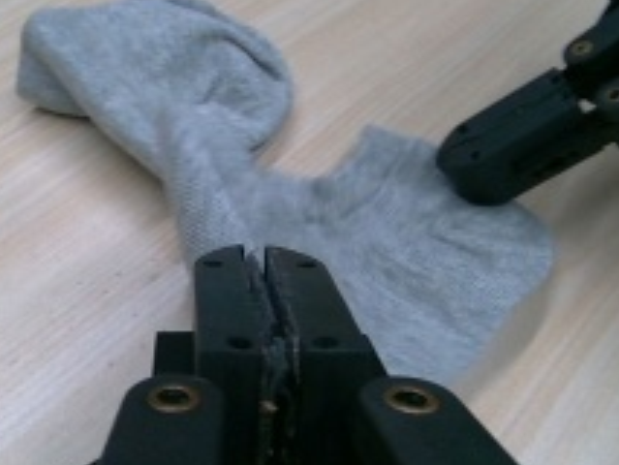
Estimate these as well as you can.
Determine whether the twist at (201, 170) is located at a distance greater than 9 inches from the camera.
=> no
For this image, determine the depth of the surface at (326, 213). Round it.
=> 8 inches
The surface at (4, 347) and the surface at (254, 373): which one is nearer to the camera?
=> the surface at (254, 373)
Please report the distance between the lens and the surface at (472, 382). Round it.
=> 7 inches
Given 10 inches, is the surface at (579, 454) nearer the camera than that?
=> yes
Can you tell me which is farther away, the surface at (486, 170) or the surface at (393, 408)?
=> the surface at (486, 170)
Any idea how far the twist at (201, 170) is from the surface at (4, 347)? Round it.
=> 3 inches
